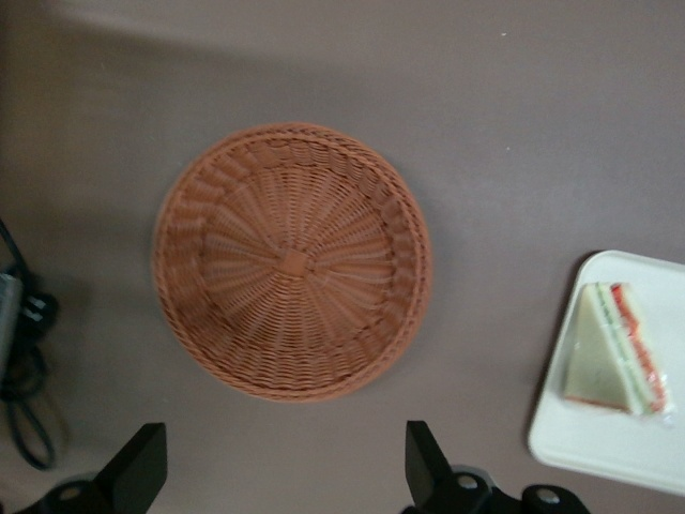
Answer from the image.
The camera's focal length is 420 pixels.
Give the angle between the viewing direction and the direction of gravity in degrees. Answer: 7
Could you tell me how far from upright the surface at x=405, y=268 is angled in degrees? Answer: 27
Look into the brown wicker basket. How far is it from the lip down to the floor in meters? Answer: 0.05
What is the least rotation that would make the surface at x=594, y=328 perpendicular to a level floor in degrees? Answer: 78
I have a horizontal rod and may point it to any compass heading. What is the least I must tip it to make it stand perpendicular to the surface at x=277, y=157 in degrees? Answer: 30
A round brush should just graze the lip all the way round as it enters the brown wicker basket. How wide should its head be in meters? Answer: 0.27
